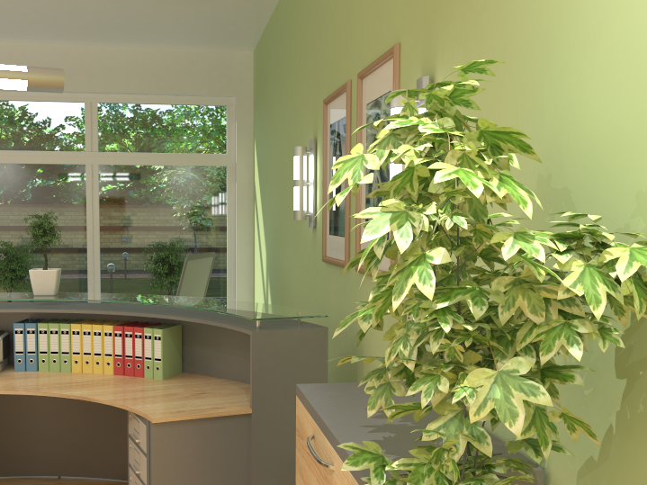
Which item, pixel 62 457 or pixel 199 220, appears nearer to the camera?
pixel 62 457

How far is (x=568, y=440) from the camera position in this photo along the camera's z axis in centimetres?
193

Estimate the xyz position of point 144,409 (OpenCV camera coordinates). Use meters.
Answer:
(-0.83, 0.78, 3.66)

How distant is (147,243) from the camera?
9.24 m

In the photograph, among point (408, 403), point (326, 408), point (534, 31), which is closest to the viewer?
point (408, 403)

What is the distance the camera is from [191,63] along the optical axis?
30.0 ft

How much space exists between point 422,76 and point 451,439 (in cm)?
186

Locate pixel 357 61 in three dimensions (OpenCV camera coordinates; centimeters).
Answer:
(17, -92, 413)

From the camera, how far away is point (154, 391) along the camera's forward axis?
4.04 m

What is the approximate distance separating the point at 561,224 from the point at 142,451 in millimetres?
2686

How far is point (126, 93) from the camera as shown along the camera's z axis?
9.05 metres

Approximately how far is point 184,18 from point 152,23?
0.41 meters

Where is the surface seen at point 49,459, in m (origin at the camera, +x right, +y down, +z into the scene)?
(-1.68, 1.33, 4.79)

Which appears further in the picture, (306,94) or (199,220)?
(199,220)

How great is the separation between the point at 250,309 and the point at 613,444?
252 cm

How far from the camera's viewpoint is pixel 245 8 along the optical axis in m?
7.36

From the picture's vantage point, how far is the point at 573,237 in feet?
4.79

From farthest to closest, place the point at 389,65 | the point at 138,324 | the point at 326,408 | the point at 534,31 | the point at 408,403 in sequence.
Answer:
1. the point at 138,324
2. the point at 389,65
3. the point at 326,408
4. the point at 534,31
5. the point at 408,403

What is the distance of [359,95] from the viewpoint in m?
4.02

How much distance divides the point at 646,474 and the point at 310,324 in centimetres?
245

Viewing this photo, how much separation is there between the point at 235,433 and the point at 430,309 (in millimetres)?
2445

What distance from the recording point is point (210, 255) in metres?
7.30

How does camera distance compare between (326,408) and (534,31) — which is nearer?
(534,31)
